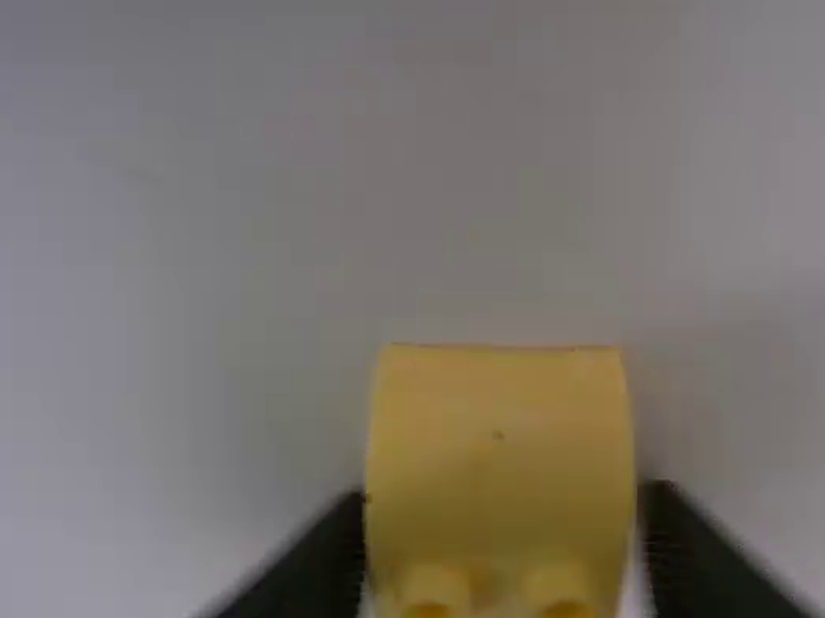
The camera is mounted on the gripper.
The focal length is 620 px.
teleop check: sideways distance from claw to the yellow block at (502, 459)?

left: 1 mm

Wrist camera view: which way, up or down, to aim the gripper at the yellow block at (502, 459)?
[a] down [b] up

b

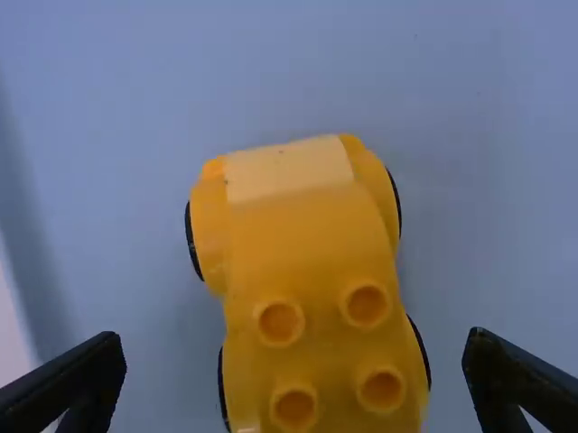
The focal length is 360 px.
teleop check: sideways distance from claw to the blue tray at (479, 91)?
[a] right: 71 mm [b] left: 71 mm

a

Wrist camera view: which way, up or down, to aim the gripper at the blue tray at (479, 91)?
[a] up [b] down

a

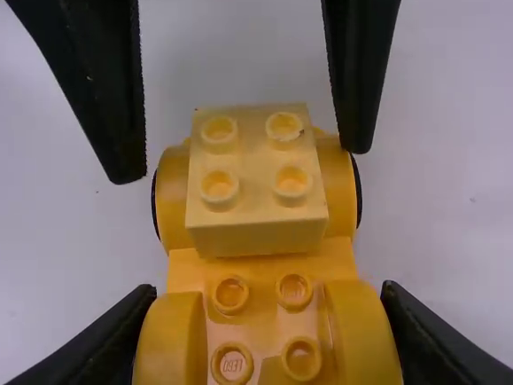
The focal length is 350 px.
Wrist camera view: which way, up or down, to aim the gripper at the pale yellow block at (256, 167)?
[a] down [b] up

b

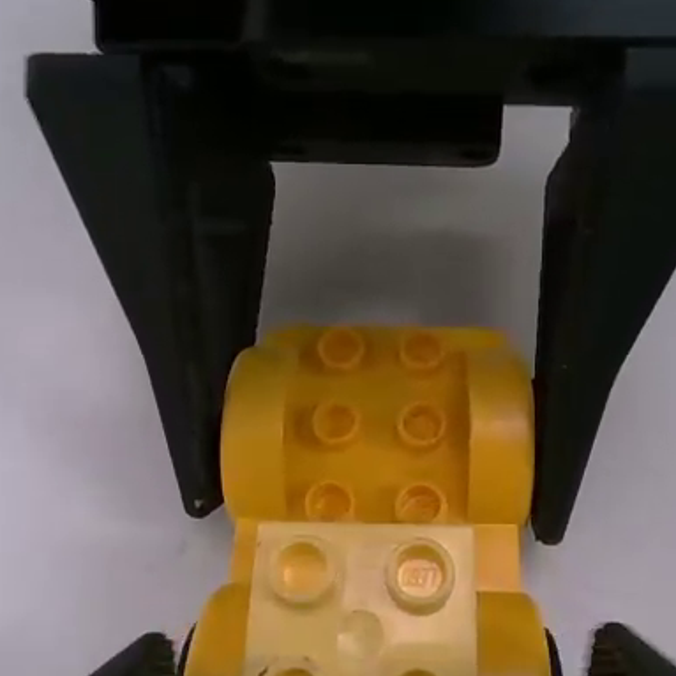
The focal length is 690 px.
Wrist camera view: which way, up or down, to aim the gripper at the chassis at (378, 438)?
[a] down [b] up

b

